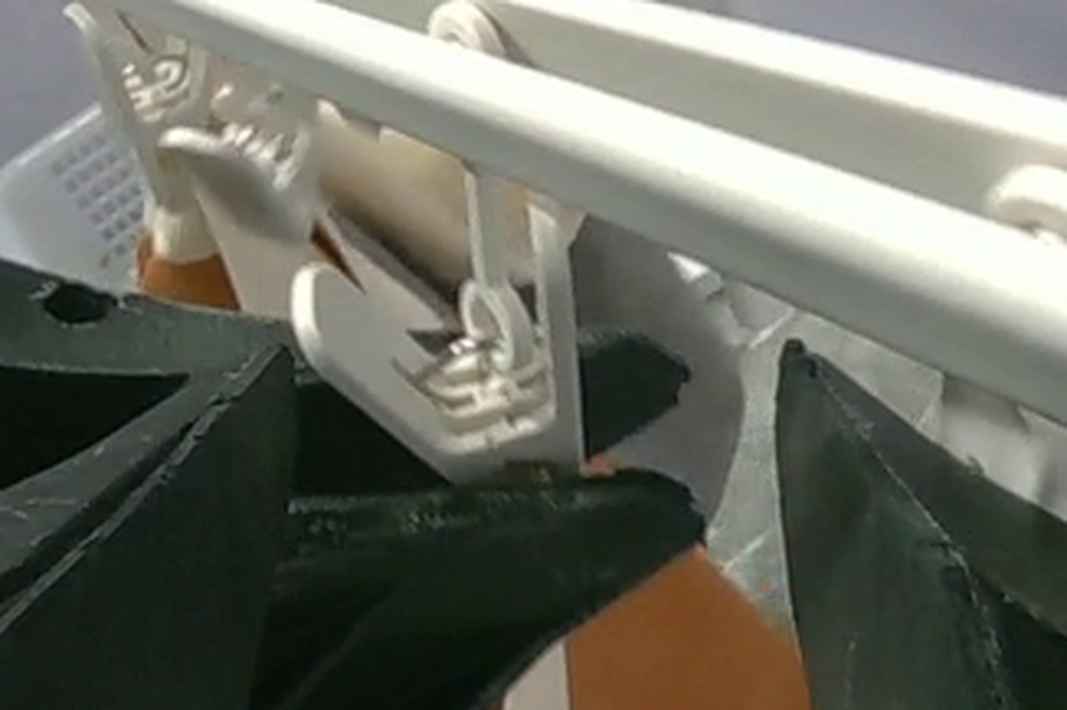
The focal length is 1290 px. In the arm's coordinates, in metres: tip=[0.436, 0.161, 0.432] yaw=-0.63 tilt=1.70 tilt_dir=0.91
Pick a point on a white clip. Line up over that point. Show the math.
White clip: at (479, 404)
Going straight down, the gripper lands at: (529, 379)
Error right in the image ≈ -0.010 m
Error up in the image ≈ 0.007 m
Image right, in the arm's axes = (cos(yaw), sin(yaw)) = (cos(-0.63), sin(-0.63)) = (0.808, -0.589)
Image up, in the arm's axes = (-sin(yaw), cos(yaw)) = (0.589, 0.808)
Move = error right × image right + error up × image up = -0.010 × (0.808, -0.589) + 0.007 × (0.589, 0.808) = (-0.004, 0.012) m
Goal = tip + move = (0.436, 0.161) + (-0.004, 0.012) = (0.432, 0.173) m
Length of the move = √((-0.004)² + 0.012²) = 0.013 m
Lined up to begin with (within 0.02 m)? 0.013 < 0.02, so yes
